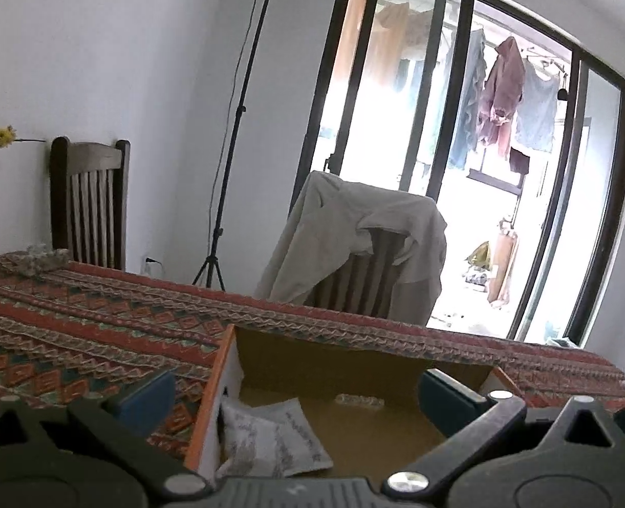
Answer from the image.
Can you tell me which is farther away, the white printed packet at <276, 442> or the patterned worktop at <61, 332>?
The patterned worktop
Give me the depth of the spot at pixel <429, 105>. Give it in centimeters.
About 201.8 centimeters
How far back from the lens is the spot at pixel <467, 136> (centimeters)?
About 245.5 centimeters
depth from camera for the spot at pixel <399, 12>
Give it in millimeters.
About 2202 millimeters
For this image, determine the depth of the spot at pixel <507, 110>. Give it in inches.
About 97.9 inches
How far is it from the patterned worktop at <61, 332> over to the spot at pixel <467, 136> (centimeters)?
About 265.7 centimeters
